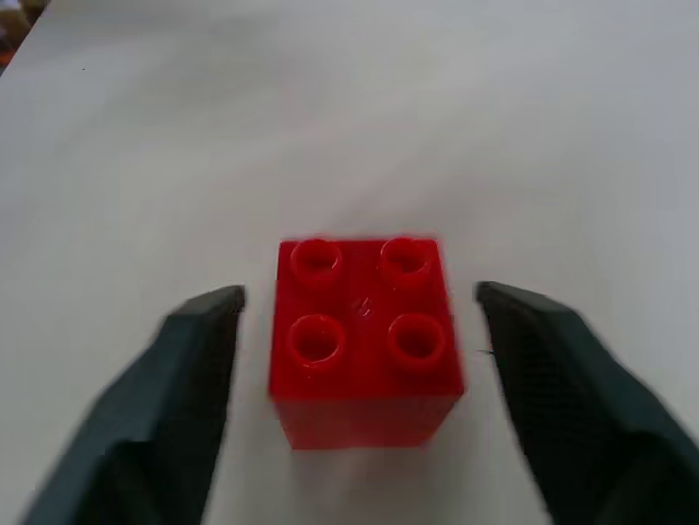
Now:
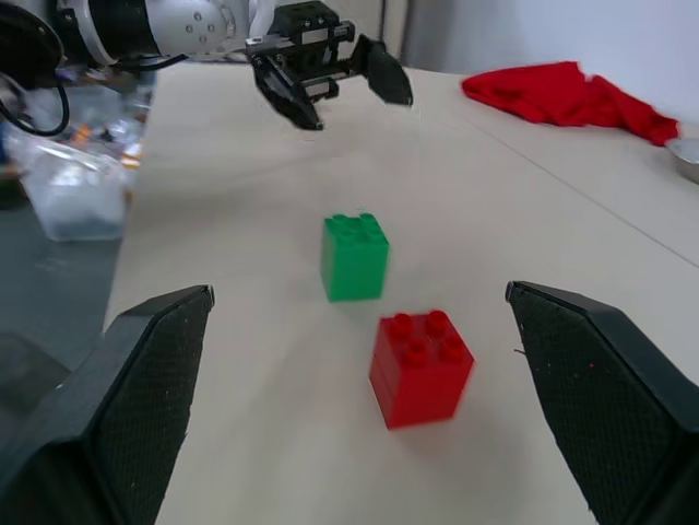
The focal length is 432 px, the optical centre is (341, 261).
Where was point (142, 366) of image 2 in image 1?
on the gripper
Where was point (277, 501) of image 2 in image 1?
out of view
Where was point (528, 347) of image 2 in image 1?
on the gripper
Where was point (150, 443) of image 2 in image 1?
on the gripper
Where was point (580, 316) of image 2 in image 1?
on the gripper
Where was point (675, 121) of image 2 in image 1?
out of view
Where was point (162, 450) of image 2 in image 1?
on the gripper
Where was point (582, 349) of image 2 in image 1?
on the gripper
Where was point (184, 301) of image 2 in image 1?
on the gripper
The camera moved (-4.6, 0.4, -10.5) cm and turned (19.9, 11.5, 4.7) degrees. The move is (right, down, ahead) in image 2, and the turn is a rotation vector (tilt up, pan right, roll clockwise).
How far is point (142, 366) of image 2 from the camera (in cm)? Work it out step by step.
Match in image 1: it moves with the camera, so can't triangulate
Estimated depth ≈ 6.6 cm
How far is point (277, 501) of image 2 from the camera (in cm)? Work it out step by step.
Match in image 1: out of view, so can't triangulate
Estimated depth ≈ 15.1 cm
